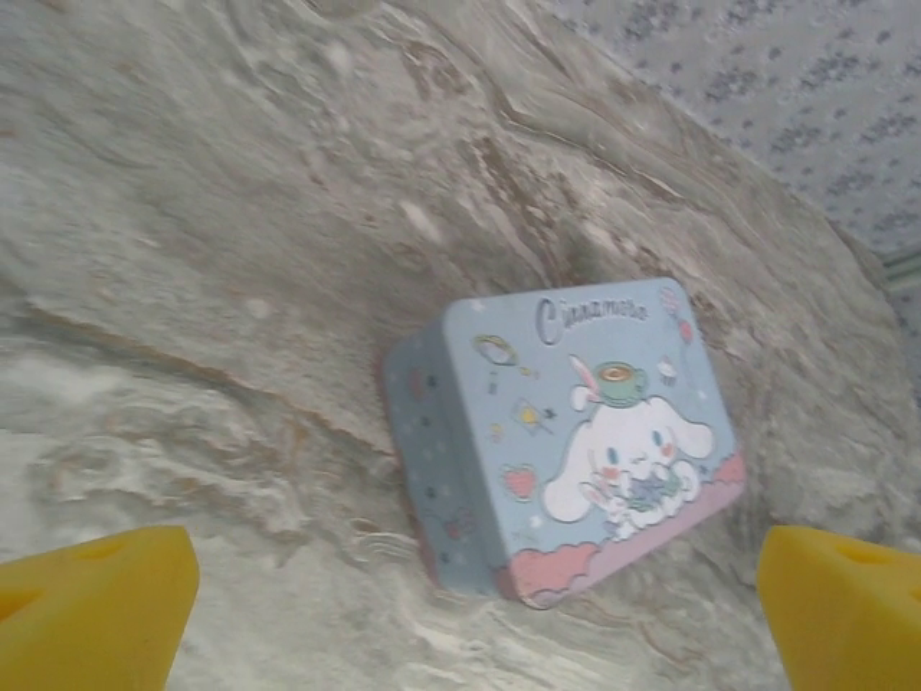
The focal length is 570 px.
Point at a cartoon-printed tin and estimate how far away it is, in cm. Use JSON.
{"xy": [564, 438], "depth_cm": 24.8}
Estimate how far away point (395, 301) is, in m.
0.310
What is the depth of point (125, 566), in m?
0.077
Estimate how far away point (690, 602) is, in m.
0.367
